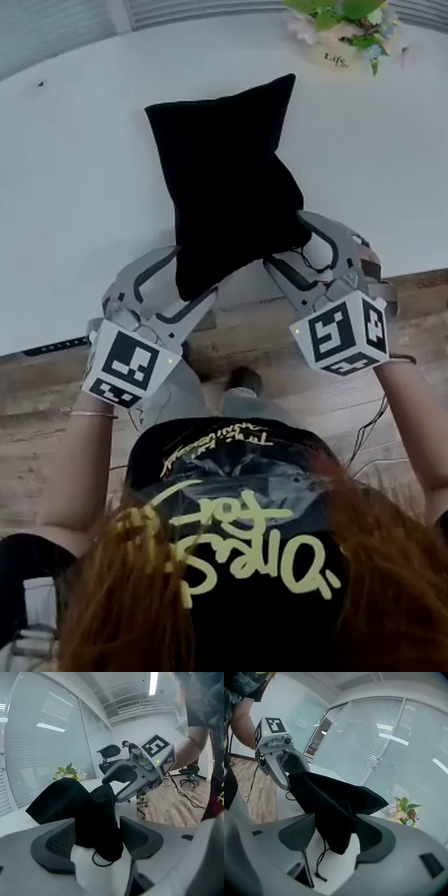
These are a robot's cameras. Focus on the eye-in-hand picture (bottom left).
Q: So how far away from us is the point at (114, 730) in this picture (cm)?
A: The camera is 290 centimeters from the point at (114, 730).
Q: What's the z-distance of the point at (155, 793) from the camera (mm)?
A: Depth: 1953 millimeters.
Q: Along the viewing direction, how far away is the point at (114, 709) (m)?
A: It's 2.31 meters away.
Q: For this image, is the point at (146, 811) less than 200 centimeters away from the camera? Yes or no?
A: yes
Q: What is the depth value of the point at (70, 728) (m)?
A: 0.73 meters or so.
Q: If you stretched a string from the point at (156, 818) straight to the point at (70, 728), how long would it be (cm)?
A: 182 centimeters or so.
